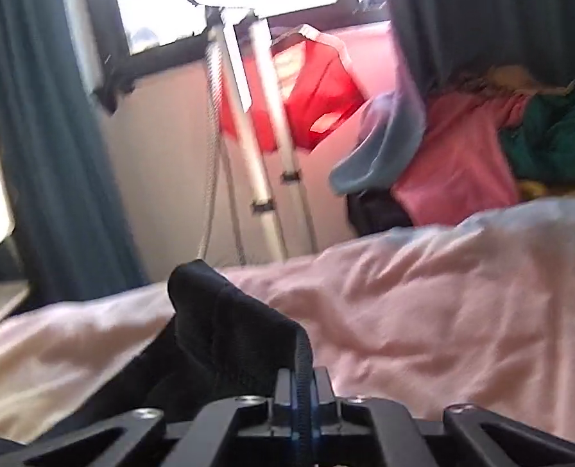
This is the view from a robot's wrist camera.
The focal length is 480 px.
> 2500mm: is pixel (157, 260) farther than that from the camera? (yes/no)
no
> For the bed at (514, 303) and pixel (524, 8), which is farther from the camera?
pixel (524, 8)
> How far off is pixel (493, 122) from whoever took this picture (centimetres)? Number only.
106.5
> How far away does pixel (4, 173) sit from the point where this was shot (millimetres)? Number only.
1235
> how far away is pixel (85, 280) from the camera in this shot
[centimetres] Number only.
169.5
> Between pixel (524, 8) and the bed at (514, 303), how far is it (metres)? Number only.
1.249
